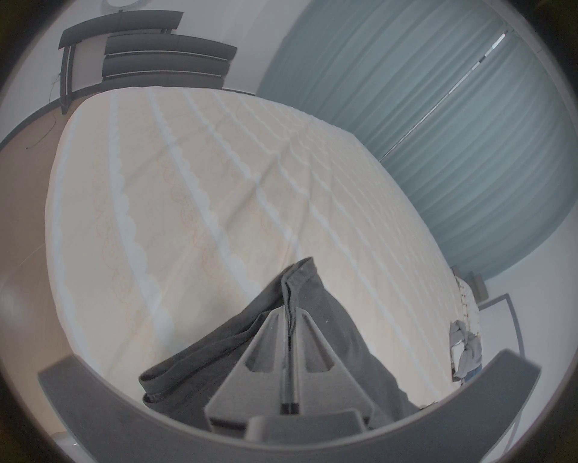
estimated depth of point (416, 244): 48.6 cm
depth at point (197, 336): 9.1 cm
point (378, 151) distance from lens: 118.9 cm
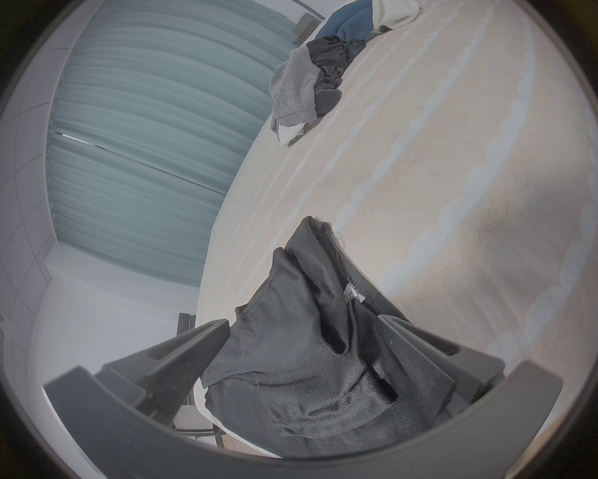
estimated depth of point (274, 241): 25.8 cm
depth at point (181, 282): 220.6 cm
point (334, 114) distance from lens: 22.5 cm
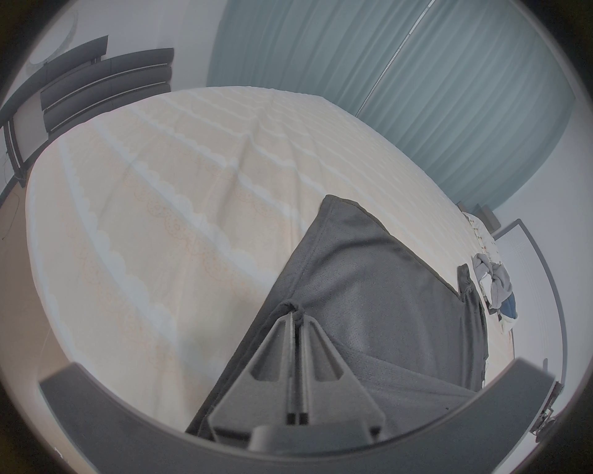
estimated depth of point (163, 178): 13.2 cm
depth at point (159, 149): 15.0 cm
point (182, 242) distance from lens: 11.2 cm
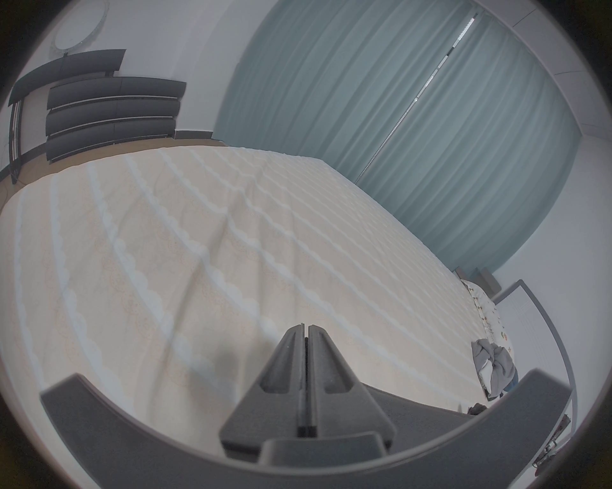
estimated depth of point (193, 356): 10.8 cm
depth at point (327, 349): 7.0 cm
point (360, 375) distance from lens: 16.9 cm
